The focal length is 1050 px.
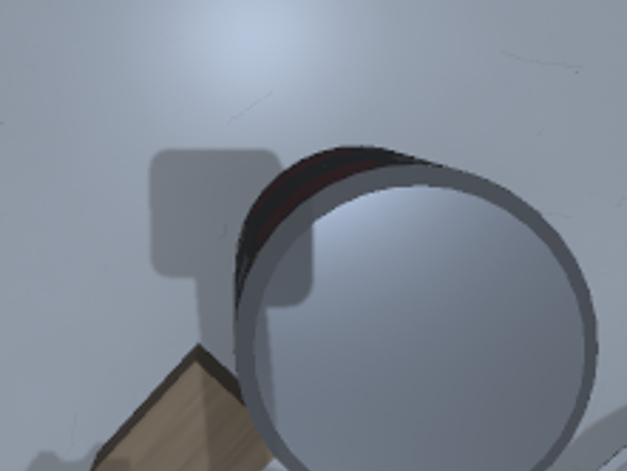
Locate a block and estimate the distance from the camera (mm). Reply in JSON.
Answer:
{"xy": [182, 455], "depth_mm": 306}

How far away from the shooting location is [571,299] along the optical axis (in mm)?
219

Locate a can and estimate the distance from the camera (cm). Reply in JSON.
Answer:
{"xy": [409, 336], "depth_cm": 21.7}

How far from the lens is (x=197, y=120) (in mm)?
318

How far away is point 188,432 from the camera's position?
305mm

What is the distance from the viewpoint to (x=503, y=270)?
0.22 meters

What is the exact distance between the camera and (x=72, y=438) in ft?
1.07

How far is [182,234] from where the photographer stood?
32.2 cm

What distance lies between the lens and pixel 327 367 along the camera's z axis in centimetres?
21.7
